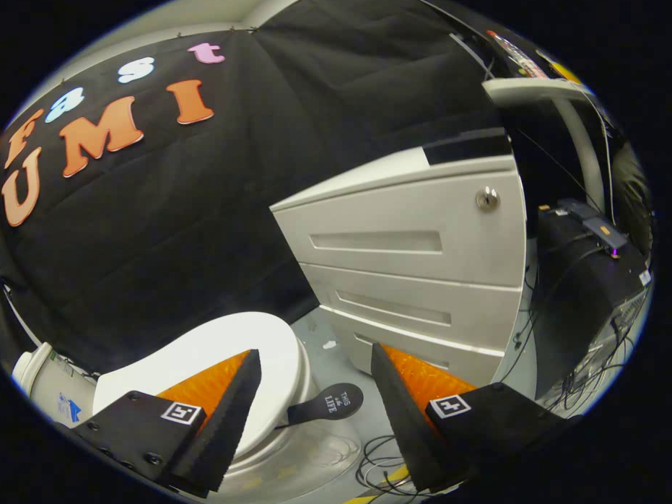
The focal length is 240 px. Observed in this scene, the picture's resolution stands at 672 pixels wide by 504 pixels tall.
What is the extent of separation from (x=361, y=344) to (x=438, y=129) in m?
1.02

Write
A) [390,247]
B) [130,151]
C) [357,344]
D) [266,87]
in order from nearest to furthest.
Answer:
[390,247] < [357,344] < [130,151] < [266,87]

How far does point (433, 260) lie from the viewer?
265 mm

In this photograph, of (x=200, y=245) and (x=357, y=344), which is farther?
(x=200, y=245)

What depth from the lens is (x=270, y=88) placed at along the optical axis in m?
0.94

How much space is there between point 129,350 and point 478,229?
4.545 feet

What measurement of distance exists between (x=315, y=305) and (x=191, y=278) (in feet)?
2.41

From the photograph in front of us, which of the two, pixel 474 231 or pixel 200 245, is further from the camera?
pixel 200 245

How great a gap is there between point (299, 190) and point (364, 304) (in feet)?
2.94

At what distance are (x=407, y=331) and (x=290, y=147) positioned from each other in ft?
3.59

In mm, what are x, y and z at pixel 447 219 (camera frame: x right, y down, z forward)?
(115, -38, 222)

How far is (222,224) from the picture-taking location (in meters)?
0.95

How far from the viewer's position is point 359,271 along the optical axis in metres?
0.38

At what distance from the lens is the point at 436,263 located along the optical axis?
0.26 metres

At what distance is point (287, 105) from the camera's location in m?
1.02

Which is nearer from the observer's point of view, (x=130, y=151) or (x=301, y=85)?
(x=130, y=151)

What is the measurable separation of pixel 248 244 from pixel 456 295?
96.6 cm

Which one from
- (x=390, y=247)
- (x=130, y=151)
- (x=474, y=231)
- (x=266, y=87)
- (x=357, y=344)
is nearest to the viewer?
(x=474, y=231)

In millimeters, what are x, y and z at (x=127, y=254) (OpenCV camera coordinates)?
(-847, 3, 688)

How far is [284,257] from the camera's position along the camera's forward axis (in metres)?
1.18

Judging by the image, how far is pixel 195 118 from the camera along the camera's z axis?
770 millimetres

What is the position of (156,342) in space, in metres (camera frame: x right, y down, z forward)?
(-0.858, 0.502, 0.815)

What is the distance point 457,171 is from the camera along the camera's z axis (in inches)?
7.24
